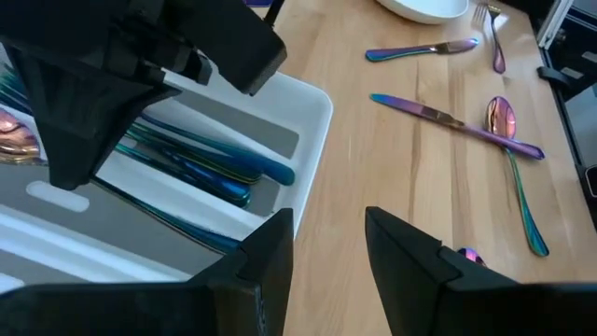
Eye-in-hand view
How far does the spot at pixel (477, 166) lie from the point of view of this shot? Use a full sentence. The camera's distance to the spot at pixel (477, 166) comes out to 34 centimetres.
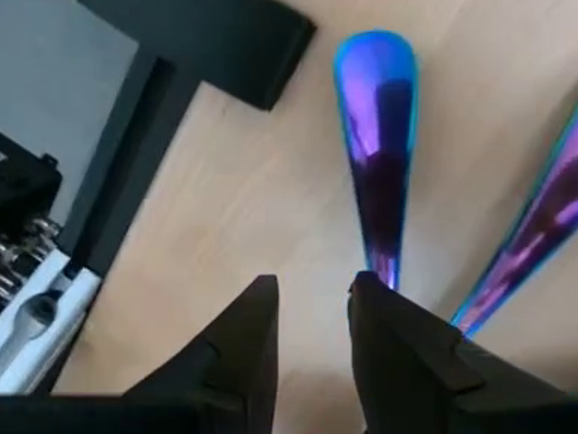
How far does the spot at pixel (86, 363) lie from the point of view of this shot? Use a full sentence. The camera's distance to the spot at pixel (86, 363) comes out to 18 centimetres.
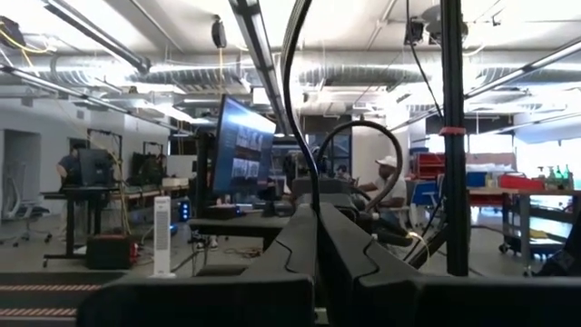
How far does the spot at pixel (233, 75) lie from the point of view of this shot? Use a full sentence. The camera's distance to the spot at pixel (233, 75) comes out to 440 centimetres.
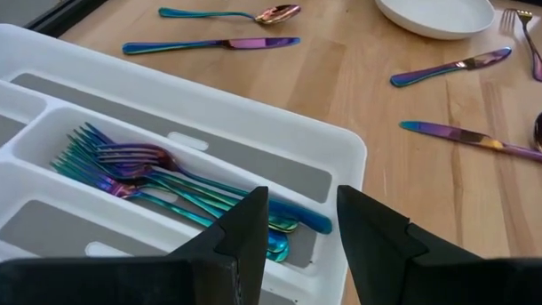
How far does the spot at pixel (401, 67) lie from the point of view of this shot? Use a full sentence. The camera's distance to the spot at pixel (401, 67) comes out to 38 centimetres.
